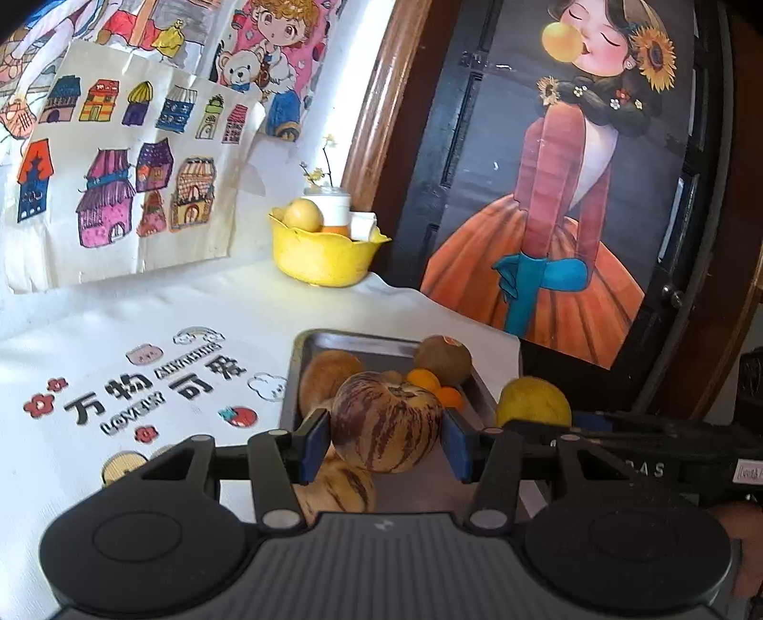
I'd like to know the width of the striped melon at column 385, row 425. Use a full sentence.
Answer:
To fit around the striped melon at column 385, row 425, the fingers should spread 1.6 inches.
Next: the yellow bowl at column 324, row 259 or the tray at column 427, row 487, which is closer to the camera? Use a full sentence.
Answer:
Between the tray at column 427, row 487 and the yellow bowl at column 324, row 259, the nearer to the camera turns out to be the tray.
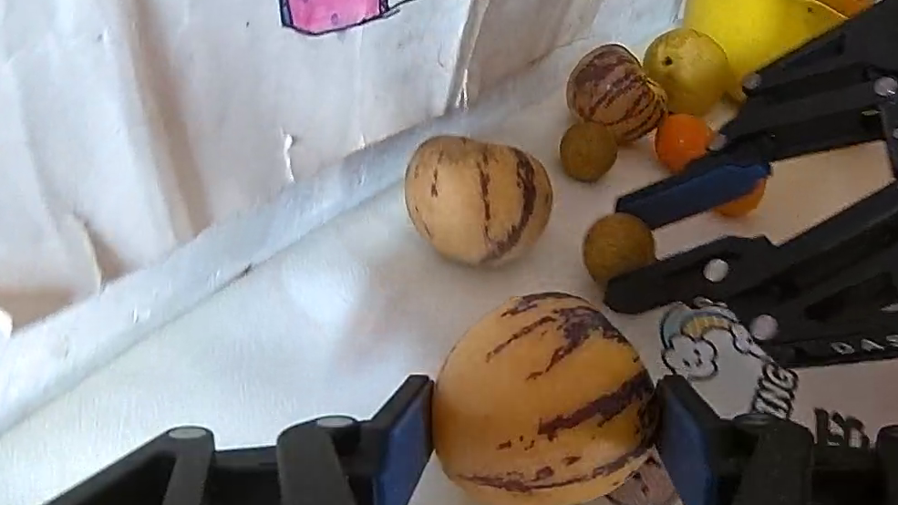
I'd like to know the width of the striped fruit at column 545, row 413. Use a full sentence.
Answer:
To fit around the striped fruit at column 545, row 413, the fingers should spread 1.8 inches.
